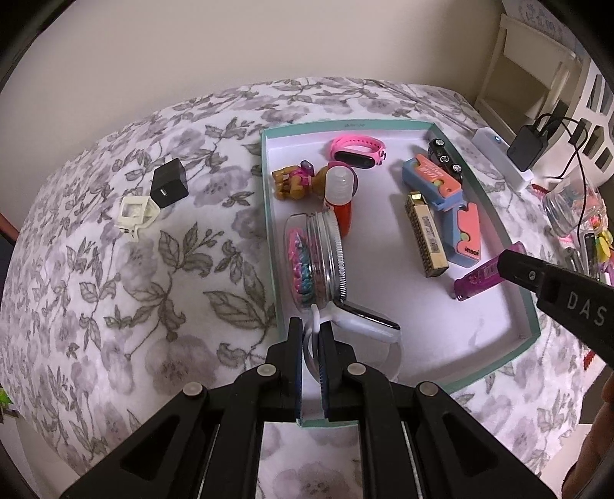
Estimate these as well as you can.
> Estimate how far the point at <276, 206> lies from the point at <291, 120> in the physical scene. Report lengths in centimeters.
approximately 16.3 centimeters
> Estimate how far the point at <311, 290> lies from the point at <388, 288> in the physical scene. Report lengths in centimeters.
approximately 8.5 centimeters
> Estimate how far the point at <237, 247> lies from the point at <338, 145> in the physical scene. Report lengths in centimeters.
approximately 15.8 centimeters
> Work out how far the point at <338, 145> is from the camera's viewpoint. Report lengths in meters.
approximately 0.243 meters
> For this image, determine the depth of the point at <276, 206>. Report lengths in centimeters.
approximately 22.8 centimeters
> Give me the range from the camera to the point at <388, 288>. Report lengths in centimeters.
approximately 18.9 centimeters
